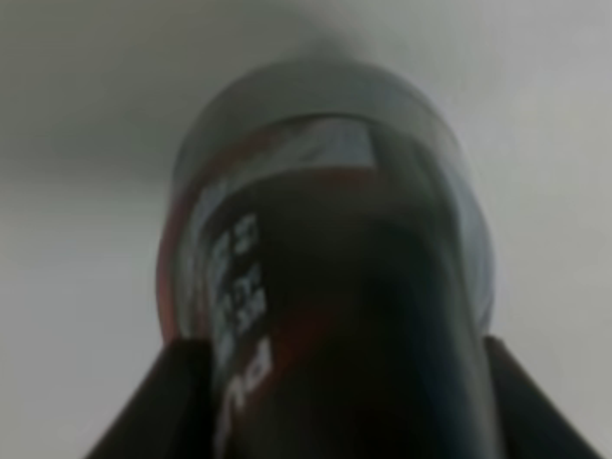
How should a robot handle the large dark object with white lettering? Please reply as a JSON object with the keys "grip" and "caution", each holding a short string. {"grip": "hold it around its curved sides with even pressure", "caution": "avoid squeezing too hard or letting it roll away"}
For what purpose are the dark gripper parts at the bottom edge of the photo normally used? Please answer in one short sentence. They are used to grasp and hold objects.
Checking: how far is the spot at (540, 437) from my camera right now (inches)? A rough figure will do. Approximately 4 inches
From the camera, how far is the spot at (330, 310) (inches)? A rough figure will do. Approximately 4 inches
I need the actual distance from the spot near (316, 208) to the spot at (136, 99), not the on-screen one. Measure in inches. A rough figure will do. Approximately 4 inches
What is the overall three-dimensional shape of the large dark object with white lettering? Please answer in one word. Cylinder
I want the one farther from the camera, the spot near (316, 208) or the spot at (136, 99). The spot at (136, 99)
